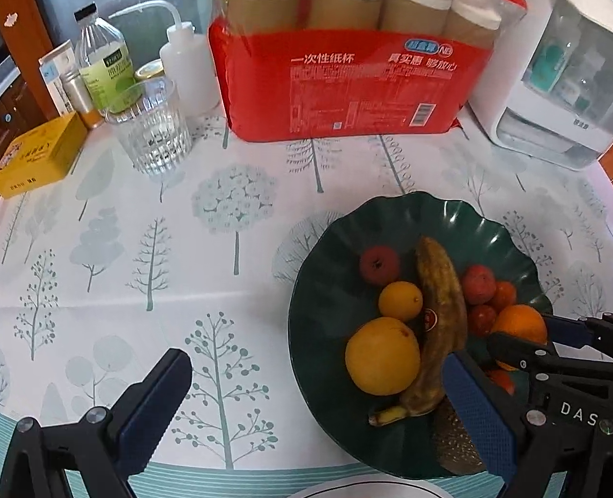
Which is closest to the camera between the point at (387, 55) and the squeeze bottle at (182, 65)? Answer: the point at (387, 55)
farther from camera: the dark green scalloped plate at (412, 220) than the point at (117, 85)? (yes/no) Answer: no
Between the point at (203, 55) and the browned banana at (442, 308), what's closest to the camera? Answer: the browned banana at (442, 308)
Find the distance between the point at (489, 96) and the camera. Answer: 0.303 m
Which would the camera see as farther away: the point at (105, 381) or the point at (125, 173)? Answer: the point at (125, 173)
